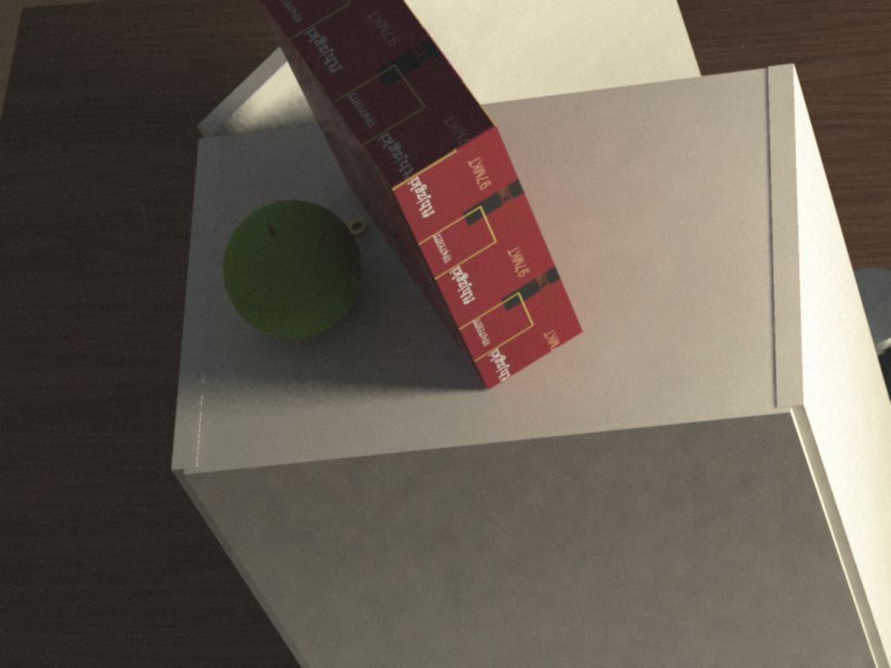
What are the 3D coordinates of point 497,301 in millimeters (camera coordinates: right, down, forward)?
(28, -17, 1798)

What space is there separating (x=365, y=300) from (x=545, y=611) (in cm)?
23.5

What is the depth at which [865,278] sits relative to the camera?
2462 mm

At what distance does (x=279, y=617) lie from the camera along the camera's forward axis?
202.2cm

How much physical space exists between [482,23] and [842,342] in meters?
0.319

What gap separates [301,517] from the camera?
1914mm

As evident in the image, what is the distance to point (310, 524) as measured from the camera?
192.2cm

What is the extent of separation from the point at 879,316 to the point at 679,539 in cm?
56.4

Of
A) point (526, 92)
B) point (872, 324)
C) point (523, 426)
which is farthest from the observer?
point (872, 324)

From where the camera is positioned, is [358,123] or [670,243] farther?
[670,243]

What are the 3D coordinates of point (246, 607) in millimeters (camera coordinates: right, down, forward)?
(-152, 209, 2580)

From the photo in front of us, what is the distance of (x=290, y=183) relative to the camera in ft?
6.440

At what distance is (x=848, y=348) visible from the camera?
203.2cm

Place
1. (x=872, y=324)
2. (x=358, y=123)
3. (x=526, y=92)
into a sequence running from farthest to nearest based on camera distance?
(x=872, y=324) > (x=526, y=92) > (x=358, y=123)

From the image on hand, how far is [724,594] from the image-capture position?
77.97 inches

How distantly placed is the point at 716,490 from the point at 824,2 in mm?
950

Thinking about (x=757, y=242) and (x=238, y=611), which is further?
(x=238, y=611)

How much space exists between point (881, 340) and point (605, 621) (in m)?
0.500

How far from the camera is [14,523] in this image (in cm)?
267.5

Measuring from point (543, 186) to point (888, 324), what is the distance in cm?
58.9

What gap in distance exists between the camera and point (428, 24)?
209.0 centimetres

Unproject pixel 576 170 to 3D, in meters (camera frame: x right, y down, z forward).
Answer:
(0.074, -0.093, 1.916)
